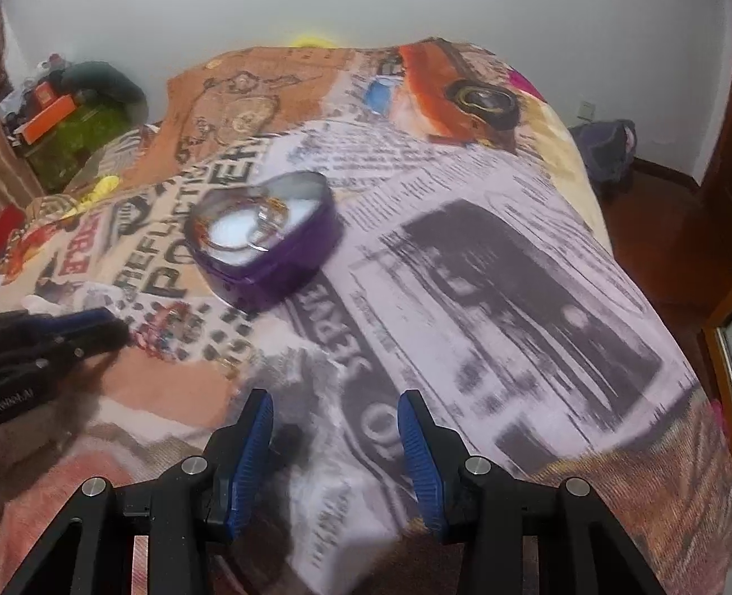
Question: Quick one: the spot at [167, 475] nearer the lens than the spot at [533, 390]?
(a) Yes
(b) No
Answer: a

Question: i need the depth for the spot at [174, 421]
(a) 547 millimetres
(b) 133 millimetres
(c) 270 millimetres
(d) 66 millimetres
Answer: b

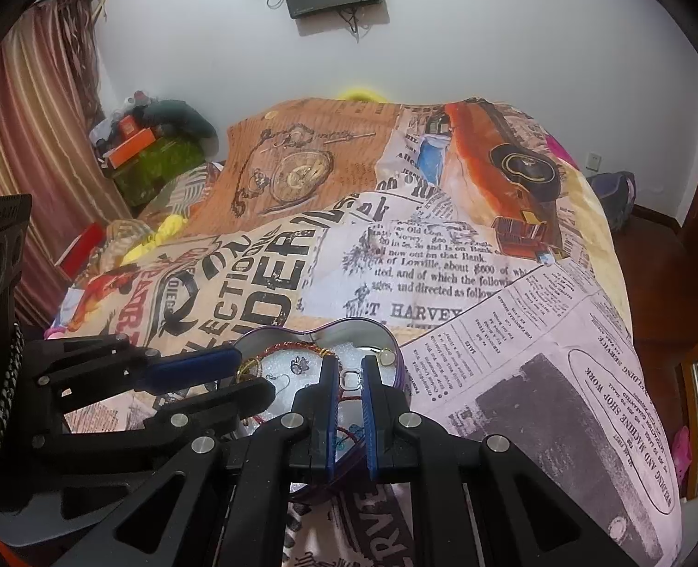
Question: Quick one: the spot at [449, 244] nearer the lens than the spot at [390, 77]?
(a) No
(b) Yes
Answer: b

Question: i need the depth for the spot at [359, 291]
(a) 203 millimetres
(b) 94 millimetres
Answer: a

